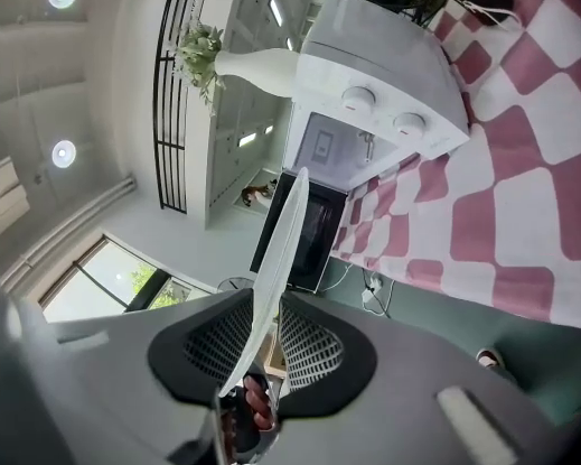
The distance between the lens and the microwave at pixel (375, 89) is 0.16 meters.
Straight-line distance, pixel (128, 217) to the microwave at pixel (375, 89): 4.29 meters.
The estimated distance from pixel (142, 138) to pixel (391, 94) is 3.93 meters.
A straight line from pixel (240, 121) to pixel (376, 67) would be 3.53 meters long.
Seen from the camera, pixel (228, 94) lies at a depth of 2.05 meters.
